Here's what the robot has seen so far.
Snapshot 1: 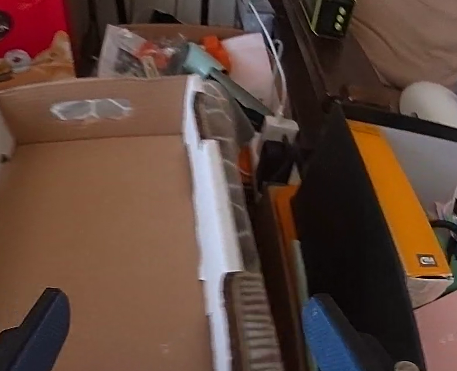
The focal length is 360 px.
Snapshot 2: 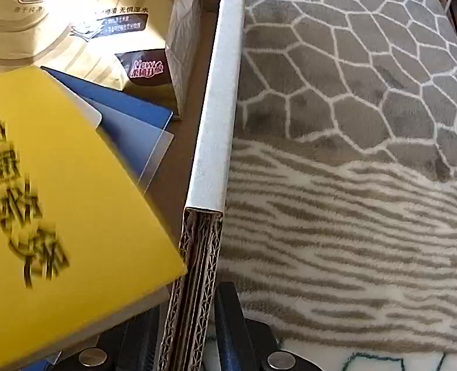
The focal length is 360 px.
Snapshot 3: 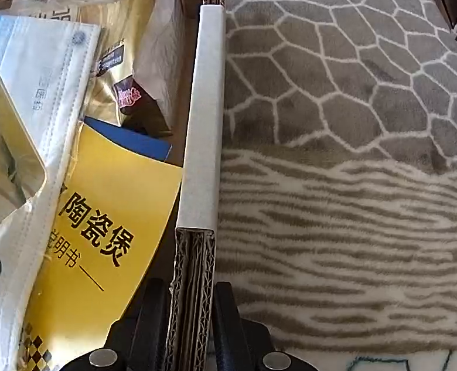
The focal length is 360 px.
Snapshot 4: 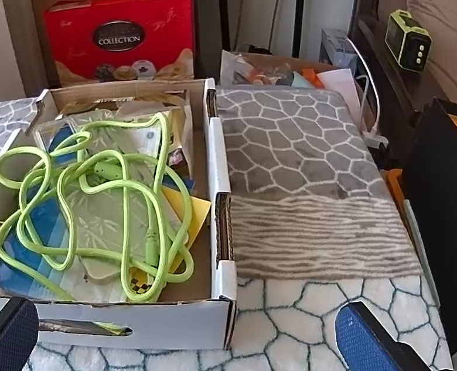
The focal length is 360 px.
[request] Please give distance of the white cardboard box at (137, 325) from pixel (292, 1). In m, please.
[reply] ~1.115 m
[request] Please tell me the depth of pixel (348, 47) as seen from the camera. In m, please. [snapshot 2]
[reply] ~0.210 m
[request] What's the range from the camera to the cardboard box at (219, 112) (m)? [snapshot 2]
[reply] ~0.100 m
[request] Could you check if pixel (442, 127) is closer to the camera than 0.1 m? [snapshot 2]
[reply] no
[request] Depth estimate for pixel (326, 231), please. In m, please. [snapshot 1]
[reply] ~0.256 m
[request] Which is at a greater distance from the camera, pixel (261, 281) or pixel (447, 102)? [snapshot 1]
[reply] pixel (447, 102)
